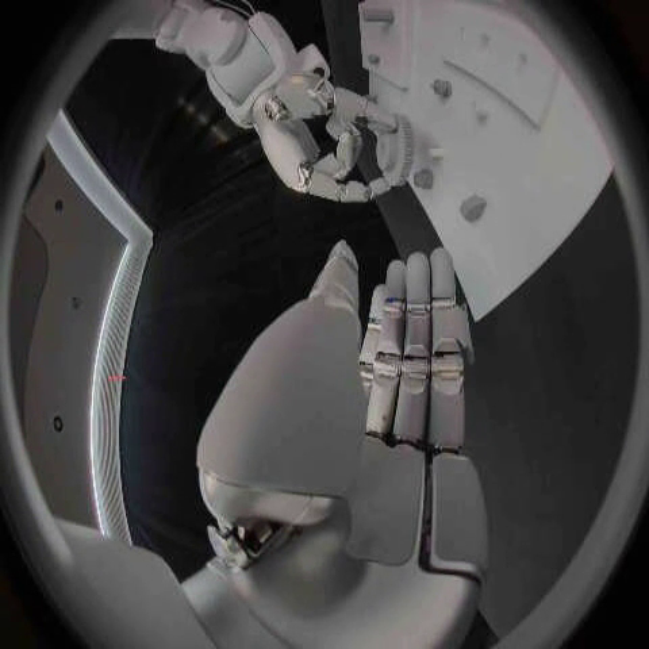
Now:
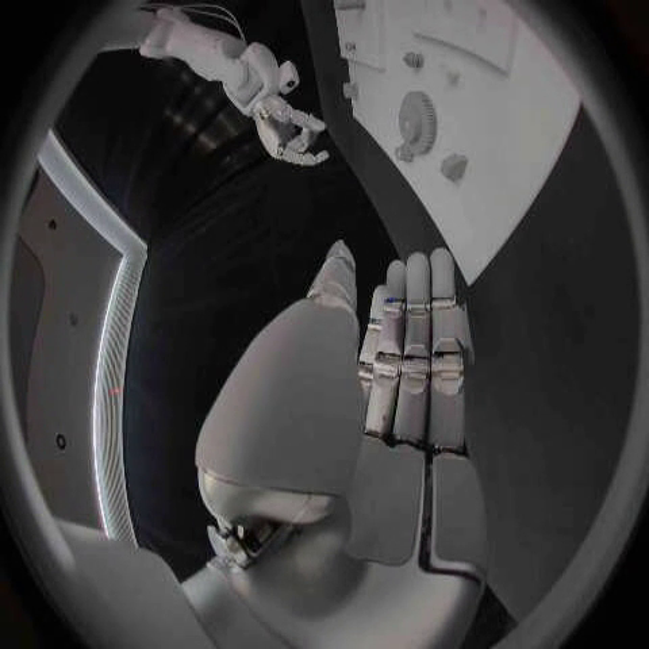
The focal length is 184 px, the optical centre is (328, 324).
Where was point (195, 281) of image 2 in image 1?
[199, 275]
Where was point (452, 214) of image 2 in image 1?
[465, 250]
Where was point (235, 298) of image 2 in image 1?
[240, 295]
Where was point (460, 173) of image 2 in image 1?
[478, 214]
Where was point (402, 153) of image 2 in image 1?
[420, 179]
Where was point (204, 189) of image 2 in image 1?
[213, 182]
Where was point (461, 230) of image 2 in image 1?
[473, 267]
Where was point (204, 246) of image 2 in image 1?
[210, 240]
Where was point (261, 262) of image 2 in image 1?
[267, 262]
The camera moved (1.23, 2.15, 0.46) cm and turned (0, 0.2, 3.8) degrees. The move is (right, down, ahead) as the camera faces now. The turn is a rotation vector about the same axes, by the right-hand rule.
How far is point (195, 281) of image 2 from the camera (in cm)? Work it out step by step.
Same point in image 1: (199, 275)
Lens distortion: too large to triangulate
Estimated depth ≈ 98.7 cm
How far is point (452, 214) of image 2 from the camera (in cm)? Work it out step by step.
Same point in image 1: (465, 250)
Lens distortion: too large to triangulate
Estimated depth ≈ 16.8 cm
